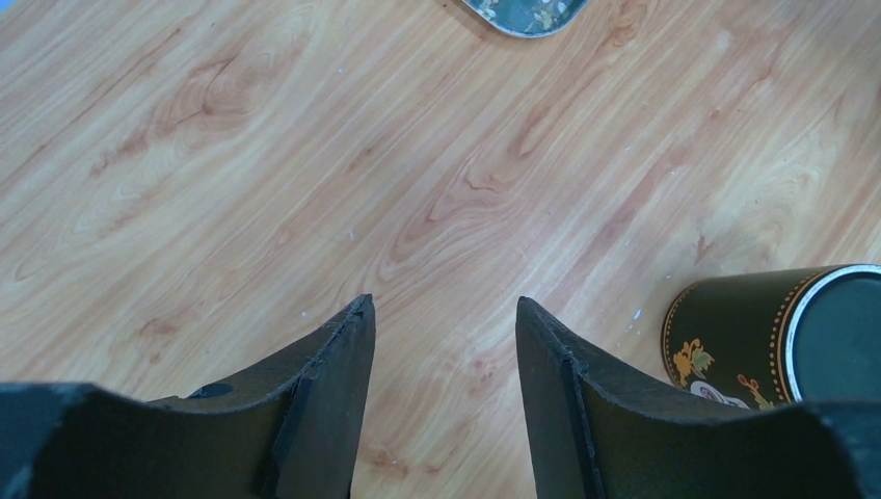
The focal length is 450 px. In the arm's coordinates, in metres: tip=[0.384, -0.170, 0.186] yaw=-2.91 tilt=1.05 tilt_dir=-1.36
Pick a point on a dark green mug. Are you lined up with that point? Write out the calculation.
Dark green mug: at (772, 333)
Going straight down, the gripper lands at: (432, 317)
Error right in the image ≈ 0.176 m
Error up in the image ≈ -0.009 m
Image right, in the arm's axes = (cos(yaw), sin(yaw)) = (cos(-2.91), sin(-2.91)) = (-0.973, -0.230)
Image up, in the arm's axes = (-sin(yaw), cos(yaw)) = (0.230, -0.973)
Move = error right * image right + error up * image up = 0.176 * (-0.973, -0.230) + (-0.009) * (0.230, -0.973) = (-0.173, -0.032) m
New position = tip + move = (0.384, -0.170) + (-0.173, -0.032) = (0.211, -0.202) m
Distance to move = sqrt((-0.173)^2 + (-0.032)^2) = 0.176 m
Lined up (within 0.02 m)? 0.176 >= 0.02, so no
